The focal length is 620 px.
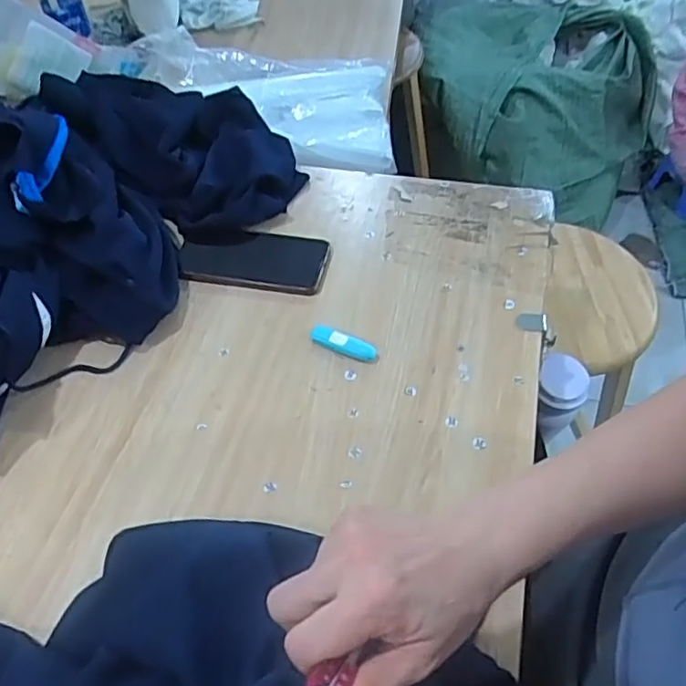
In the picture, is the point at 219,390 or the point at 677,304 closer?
the point at 219,390

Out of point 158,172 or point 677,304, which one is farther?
point 677,304

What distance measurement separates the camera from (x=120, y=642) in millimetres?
414

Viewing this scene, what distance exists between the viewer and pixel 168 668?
0.399 metres

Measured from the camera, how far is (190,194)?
0.700 metres

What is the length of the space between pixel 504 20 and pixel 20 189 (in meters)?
1.357

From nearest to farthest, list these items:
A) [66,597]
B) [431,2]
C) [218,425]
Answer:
[66,597], [218,425], [431,2]

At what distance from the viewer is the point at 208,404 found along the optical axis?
0.582 metres

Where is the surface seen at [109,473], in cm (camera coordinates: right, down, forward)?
(-20.9, 11.7, 55.6)

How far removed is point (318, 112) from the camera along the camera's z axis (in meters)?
0.842

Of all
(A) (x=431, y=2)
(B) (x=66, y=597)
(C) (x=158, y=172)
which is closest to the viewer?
(B) (x=66, y=597)

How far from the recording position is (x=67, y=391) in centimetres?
59.8

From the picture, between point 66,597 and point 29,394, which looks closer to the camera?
point 66,597

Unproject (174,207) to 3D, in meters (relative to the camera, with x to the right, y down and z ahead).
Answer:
(-0.192, -0.154, 0.708)

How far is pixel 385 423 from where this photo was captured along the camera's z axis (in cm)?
56.6

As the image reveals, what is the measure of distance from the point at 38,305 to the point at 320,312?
0.880 feet

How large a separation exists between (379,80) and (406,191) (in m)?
0.233

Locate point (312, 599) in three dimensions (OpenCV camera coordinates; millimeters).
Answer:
(-14, 120, 289)

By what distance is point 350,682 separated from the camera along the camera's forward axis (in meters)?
0.275

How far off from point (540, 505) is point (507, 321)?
311 mm

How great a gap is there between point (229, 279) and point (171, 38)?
1.408 ft

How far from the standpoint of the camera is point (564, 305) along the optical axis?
2.922 feet

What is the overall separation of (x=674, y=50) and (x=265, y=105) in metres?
1.419
